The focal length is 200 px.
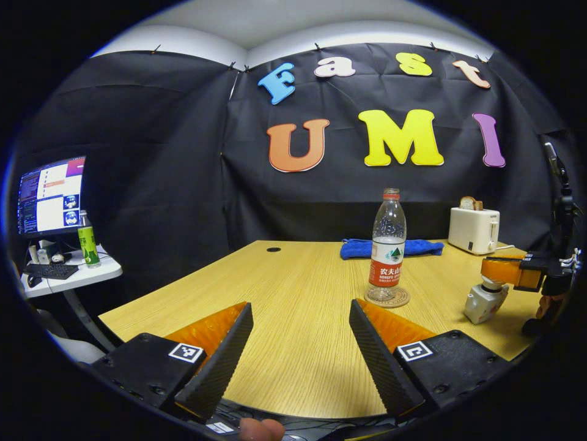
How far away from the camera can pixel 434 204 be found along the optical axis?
0.661 metres

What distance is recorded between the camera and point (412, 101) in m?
0.632

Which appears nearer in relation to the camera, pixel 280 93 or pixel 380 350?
pixel 380 350

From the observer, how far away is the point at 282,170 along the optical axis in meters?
0.883

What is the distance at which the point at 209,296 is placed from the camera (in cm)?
35.4

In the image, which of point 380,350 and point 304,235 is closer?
point 380,350

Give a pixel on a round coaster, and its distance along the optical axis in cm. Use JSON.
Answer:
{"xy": [386, 297], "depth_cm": 28.7}

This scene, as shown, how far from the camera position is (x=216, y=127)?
91.6cm

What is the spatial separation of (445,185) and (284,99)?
3.059ft

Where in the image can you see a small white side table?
(74, 278)

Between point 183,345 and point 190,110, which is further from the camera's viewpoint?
point 190,110

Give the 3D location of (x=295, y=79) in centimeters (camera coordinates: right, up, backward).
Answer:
(-0.4, 91.5, -84.8)

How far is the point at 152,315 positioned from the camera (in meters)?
0.245

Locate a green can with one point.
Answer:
[88,245]

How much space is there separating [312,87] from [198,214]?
3.132ft

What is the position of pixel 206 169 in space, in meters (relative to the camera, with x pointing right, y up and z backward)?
(-0.436, 0.288, -0.886)

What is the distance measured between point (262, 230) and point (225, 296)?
0.612 metres

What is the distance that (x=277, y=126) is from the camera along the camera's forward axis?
34.93 inches

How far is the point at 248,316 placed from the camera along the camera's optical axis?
0.423ft

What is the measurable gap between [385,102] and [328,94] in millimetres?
298
